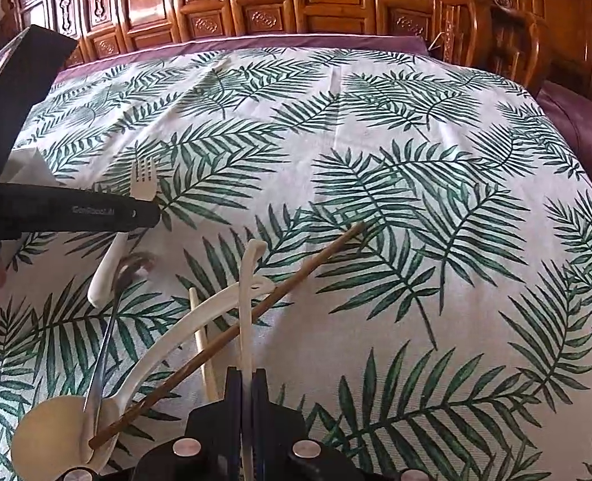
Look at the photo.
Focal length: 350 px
The z-distance from the camera to point <371, 197> is 25cm.
Looking through the camera, the fork near <144, 176> is about 29cm away.
From the lens, point <496, 130> is about 33cm away.
The camera sees point <29, 129> at a depth of 45cm.
The direct distance between point <268, 144> and the fork near <144, 176> works out to 12cm.
From the viewpoint of this photo, point <196, 27> is 110cm away.
In camera coordinates, point <105, 66> has a depth of 107cm.
